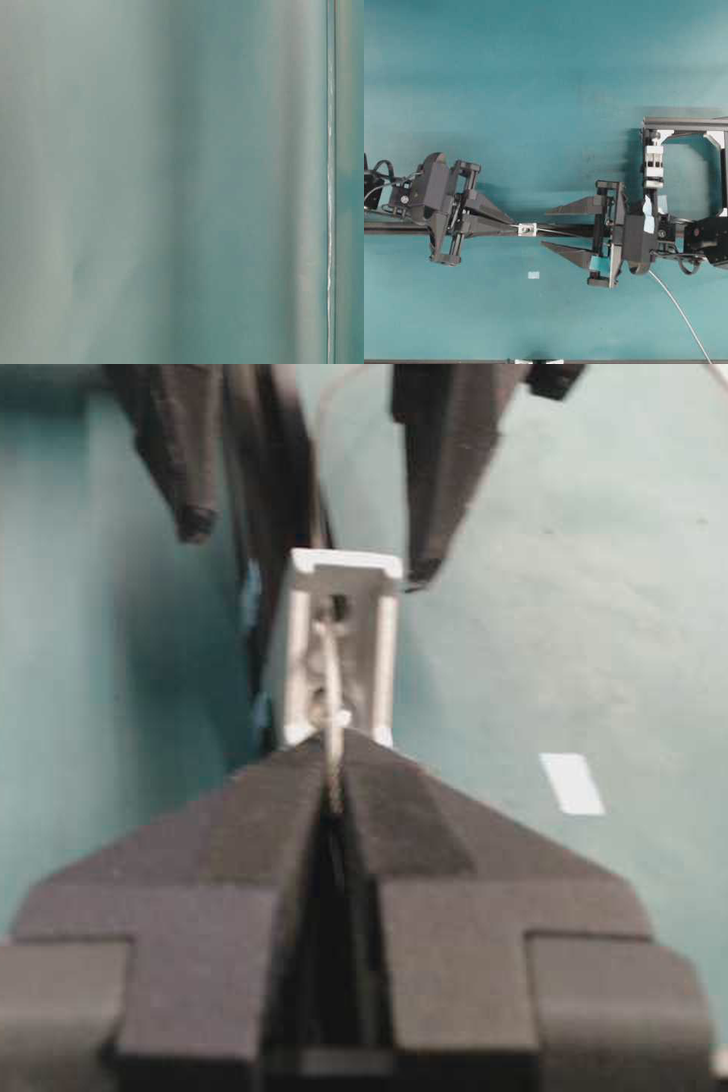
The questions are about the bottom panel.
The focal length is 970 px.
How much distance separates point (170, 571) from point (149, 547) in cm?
1.1

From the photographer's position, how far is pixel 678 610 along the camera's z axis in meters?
0.284

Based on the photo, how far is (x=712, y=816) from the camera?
23.4cm

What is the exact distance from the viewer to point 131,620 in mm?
233

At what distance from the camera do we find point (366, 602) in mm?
174

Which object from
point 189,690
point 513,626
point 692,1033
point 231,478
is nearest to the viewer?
point 692,1033

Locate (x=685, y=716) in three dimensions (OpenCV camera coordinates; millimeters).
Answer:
(83, -3, 255)

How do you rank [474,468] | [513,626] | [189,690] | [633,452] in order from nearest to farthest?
[474,468]
[189,690]
[513,626]
[633,452]

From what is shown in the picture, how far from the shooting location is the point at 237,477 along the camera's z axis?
233 mm

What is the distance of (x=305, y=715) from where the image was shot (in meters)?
0.172

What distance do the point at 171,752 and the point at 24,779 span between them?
32mm

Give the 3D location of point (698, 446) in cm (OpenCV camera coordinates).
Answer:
(11.9, -10.1, 35.0)

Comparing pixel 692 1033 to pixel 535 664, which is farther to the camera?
pixel 535 664

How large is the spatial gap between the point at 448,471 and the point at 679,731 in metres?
0.115

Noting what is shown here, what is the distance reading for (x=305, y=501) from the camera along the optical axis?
22.3 centimetres

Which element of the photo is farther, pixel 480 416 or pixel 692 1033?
pixel 480 416

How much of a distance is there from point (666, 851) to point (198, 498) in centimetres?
9.2

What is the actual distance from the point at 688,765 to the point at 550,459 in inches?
5.02

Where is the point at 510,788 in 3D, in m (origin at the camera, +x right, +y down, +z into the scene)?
(0.021, 0.009, 0.141)

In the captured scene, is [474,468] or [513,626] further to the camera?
[513,626]

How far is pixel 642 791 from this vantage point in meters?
0.235

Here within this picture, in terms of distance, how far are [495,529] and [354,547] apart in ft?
0.156

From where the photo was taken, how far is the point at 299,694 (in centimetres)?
17.2
